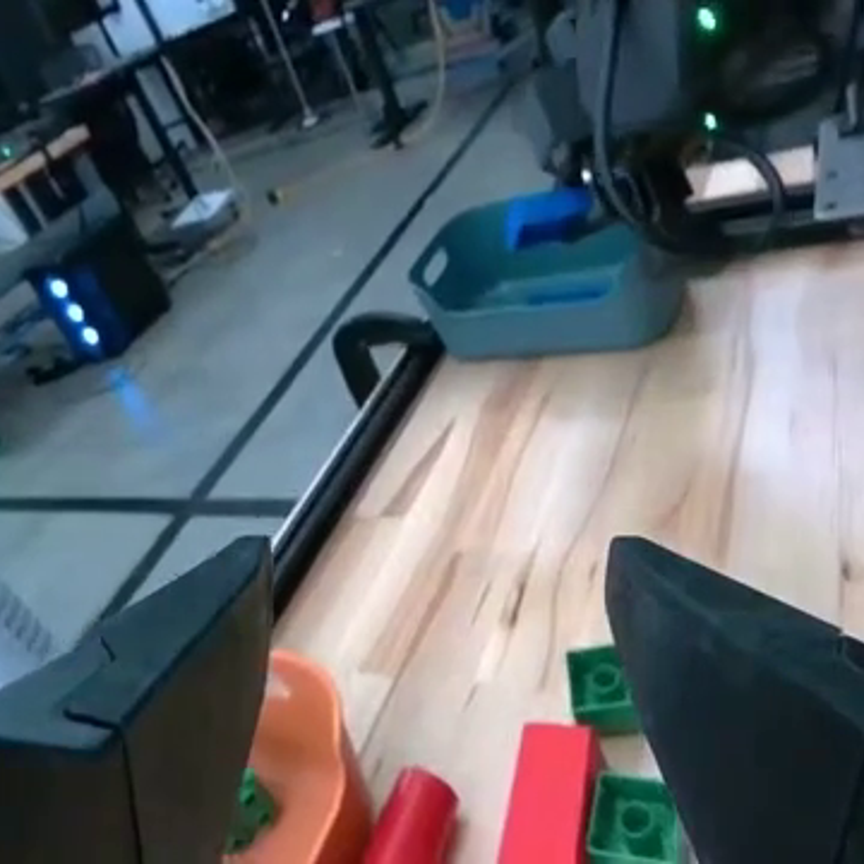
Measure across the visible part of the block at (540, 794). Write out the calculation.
Real size ≈ 2.9 cm
Edges: (512, 790), (588, 803)
Size in the image = √((588 − 512)² + (803 − 790)²) = 77 px
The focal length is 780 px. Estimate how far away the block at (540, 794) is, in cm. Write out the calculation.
Distance from the camera = focal length × real size / size in the image = 780 × 2.9 / 77 = 29.4 cm
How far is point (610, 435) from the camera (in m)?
0.502
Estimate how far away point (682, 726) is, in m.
0.085
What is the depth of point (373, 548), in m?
0.503
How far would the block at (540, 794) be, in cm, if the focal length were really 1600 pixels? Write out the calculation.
Distance from the camera = focal length × real size / size in the image = 1600 × 2.9 / 77 = 60.3 cm
